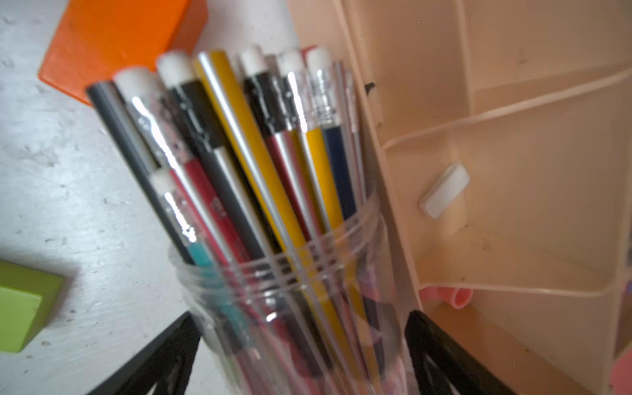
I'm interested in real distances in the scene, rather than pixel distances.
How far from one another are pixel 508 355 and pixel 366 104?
0.595 ft

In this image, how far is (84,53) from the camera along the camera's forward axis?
76 millimetres

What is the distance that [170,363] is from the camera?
76 millimetres

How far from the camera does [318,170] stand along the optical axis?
66 mm

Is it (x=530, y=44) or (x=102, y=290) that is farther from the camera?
(x=102, y=290)

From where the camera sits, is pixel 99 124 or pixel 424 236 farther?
pixel 424 236

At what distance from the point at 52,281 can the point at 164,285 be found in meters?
0.047

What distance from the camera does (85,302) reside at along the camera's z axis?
4.68 inches

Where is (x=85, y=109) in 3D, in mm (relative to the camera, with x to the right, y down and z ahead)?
(-101, -38, 102)

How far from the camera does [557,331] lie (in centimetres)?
12.3

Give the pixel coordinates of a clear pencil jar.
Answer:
(283, 283)

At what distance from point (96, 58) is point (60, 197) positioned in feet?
0.228

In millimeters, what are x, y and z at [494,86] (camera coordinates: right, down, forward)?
(84, -46, 98)

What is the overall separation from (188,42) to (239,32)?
0.091 feet

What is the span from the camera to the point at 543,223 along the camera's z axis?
0.106m

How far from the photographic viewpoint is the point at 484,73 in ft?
0.333

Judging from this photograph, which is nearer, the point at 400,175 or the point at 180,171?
the point at 180,171

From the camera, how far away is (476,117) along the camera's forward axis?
0.082 meters
